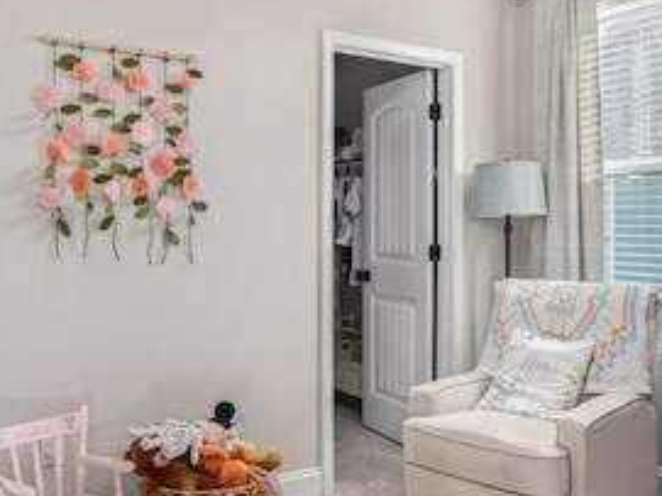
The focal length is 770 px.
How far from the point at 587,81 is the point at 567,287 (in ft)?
3.41

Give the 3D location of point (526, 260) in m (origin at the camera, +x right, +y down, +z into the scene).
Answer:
(1.05, 0.06, 4.07)

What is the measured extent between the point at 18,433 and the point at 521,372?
1.92 meters

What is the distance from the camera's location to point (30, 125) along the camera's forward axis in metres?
2.85

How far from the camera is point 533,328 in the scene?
3.41 meters

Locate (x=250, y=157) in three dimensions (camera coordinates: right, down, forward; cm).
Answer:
(-34, -39, 331)

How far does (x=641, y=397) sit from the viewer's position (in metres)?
3.00

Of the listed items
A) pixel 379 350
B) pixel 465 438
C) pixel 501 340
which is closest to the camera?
pixel 465 438

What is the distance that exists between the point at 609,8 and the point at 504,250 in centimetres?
133

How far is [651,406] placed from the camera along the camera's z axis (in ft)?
9.96

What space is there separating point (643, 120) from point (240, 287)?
1.97m

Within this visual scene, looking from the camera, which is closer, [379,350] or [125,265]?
[125,265]

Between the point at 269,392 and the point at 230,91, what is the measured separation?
4.25 feet

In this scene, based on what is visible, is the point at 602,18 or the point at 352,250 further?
the point at 352,250

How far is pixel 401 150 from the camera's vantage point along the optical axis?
14.1ft

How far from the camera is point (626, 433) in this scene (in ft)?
9.38

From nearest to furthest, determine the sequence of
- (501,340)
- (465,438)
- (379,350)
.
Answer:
(465,438) → (501,340) → (379,350)

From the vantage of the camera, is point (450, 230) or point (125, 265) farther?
point (450, 230)

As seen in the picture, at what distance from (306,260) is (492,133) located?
1337 mm

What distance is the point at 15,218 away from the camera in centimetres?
284

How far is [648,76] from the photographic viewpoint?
3424mm

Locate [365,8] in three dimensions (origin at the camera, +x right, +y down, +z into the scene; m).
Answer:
(0.17, -1.13, 3.60)

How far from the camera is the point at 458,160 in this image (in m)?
3.97
